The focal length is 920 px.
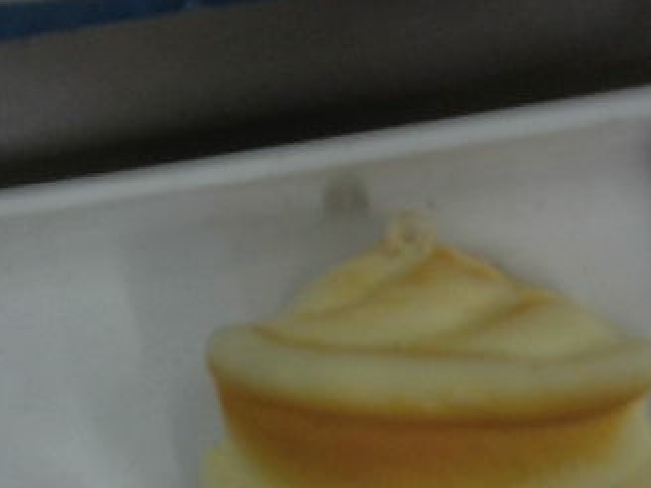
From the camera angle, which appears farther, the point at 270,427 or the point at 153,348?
the point at 153,348

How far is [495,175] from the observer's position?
128mm

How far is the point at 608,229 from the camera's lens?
0.130 metres

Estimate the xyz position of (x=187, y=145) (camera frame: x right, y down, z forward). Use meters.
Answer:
(-0.020, -0.014, 0.134)

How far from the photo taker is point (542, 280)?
0.438 ft

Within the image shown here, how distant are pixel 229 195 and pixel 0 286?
38mm

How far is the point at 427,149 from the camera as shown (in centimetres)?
12.4

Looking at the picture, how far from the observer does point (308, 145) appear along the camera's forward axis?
12.7 centimetres

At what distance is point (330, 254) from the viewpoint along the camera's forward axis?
13.4 cm

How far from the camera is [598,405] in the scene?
10.3 centimetres

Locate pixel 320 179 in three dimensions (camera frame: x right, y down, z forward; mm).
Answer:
(-1, -9, 130)

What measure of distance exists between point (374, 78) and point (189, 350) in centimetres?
5.0

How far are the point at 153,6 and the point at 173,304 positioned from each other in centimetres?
4.3

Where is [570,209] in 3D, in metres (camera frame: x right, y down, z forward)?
(0.035, -0.005, 0.129)

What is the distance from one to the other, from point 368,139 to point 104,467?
0.231 feet

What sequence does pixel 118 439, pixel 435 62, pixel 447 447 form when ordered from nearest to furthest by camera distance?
pixel 447 447 → pixel 435 62 → pixel 118 439

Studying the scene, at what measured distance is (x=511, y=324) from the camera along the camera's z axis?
0.355 ft

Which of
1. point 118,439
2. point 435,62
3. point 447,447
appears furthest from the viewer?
point 118,439

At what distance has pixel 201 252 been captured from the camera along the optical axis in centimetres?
13.6

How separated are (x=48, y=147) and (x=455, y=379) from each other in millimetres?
71

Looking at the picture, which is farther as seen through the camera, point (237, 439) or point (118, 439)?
point (118, 439)

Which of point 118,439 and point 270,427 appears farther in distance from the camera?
point 118,439

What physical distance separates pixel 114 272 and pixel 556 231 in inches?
2.56
